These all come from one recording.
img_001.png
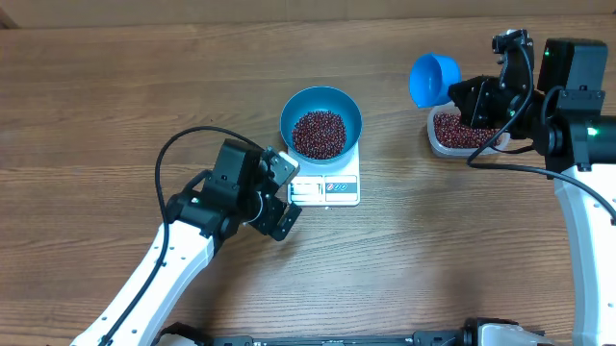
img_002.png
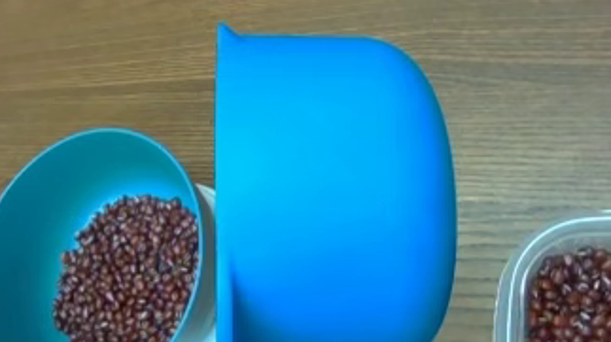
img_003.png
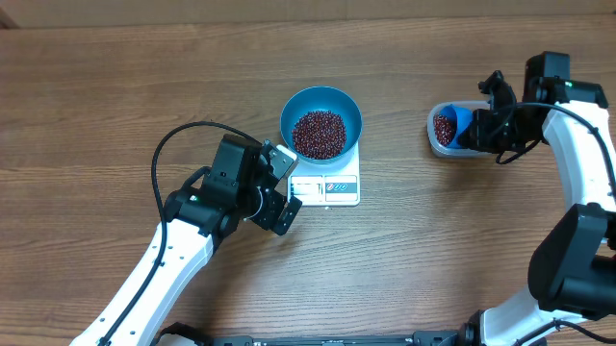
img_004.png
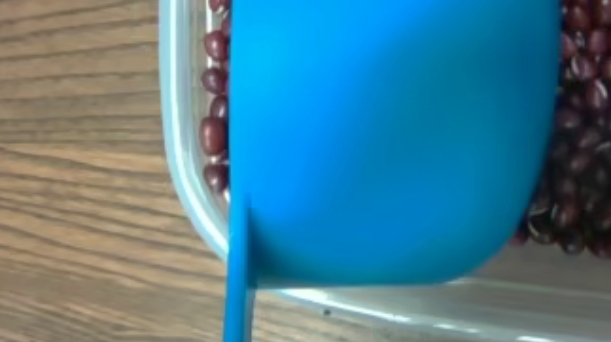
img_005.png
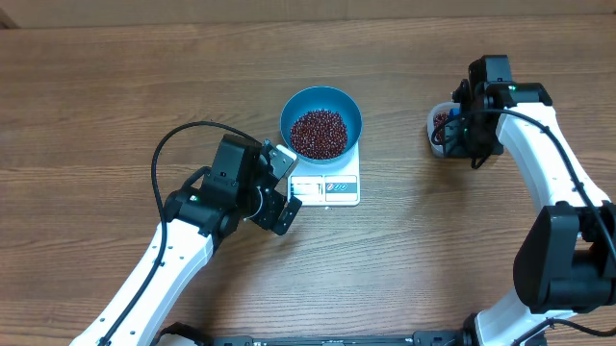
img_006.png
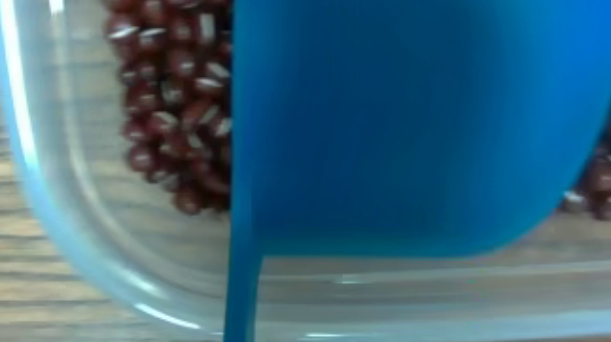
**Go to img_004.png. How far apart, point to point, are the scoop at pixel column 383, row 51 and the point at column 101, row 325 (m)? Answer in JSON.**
{"result_m": 0.202}

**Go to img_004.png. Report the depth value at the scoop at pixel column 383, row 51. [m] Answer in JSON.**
{"result_m": 0.093}

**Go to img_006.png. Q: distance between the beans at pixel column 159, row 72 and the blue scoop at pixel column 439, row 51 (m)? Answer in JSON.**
{"result_m": 0.072}

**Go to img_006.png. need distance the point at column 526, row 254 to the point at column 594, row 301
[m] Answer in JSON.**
{"result_m": 0.027}

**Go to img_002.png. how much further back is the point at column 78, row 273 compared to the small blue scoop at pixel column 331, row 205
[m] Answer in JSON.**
{"result_m": 0.315}

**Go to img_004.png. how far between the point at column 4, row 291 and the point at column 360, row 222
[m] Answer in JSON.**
{"result_m": 0.226}

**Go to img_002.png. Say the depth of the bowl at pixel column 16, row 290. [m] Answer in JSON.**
{"result_m": 0.387}

